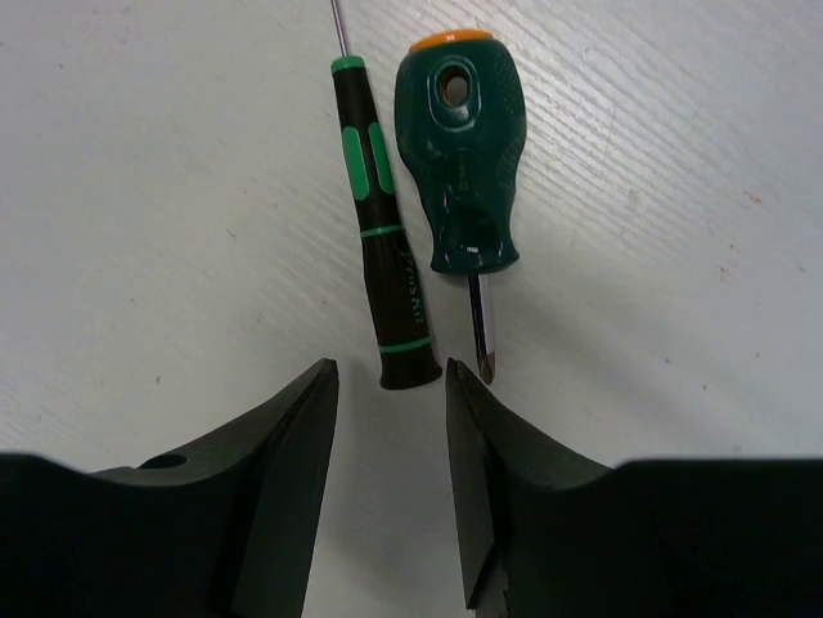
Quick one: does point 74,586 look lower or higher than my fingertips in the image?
lower
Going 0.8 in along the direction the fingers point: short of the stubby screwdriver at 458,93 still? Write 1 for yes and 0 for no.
1
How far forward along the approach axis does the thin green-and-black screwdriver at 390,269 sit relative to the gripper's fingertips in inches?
0.9
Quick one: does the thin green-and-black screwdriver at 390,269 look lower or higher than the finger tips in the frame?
higher
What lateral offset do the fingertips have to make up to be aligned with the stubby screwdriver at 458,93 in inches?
right: 0.7
